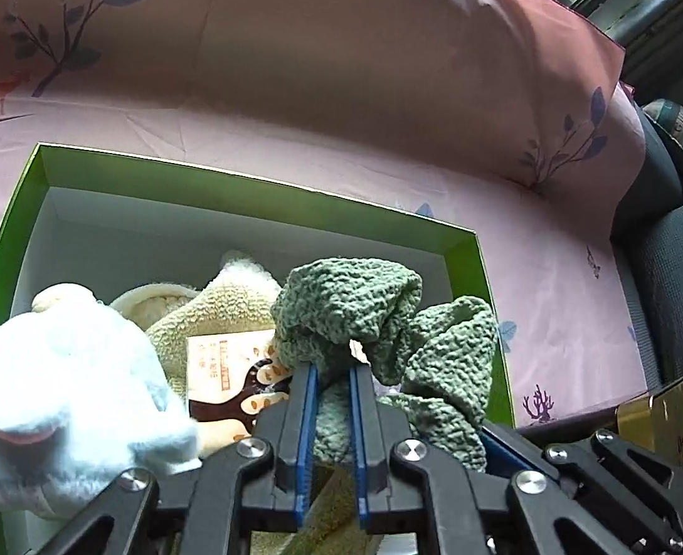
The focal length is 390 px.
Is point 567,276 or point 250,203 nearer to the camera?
point 250,203

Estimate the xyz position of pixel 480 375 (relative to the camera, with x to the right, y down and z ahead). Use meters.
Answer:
(0.043, 0.030, 0.112)

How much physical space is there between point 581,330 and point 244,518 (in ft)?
1.572

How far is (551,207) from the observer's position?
51.1cm

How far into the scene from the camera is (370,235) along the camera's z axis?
0.794 feet

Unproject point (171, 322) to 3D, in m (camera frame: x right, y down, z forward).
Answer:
(-0.079, 0.021, 0.166)

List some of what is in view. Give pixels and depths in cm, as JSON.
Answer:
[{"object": "green knitted cloth", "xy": [377, 320], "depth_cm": 11.3}, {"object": "green box", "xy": [465, 269], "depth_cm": 25.7}]

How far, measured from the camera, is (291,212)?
213 millimetres

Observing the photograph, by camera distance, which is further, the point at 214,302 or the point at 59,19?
the point at 59,19

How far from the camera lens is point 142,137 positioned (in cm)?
24.6

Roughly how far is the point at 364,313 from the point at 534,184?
49.1cm

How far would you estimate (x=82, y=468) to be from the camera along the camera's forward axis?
78mm

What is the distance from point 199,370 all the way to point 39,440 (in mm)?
75

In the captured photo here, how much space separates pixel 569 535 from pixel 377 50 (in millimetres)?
382

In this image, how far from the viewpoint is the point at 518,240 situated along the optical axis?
16.29 inches

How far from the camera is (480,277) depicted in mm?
242

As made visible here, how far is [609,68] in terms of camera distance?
371 millimetres

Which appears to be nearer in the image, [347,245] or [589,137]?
[347,245]
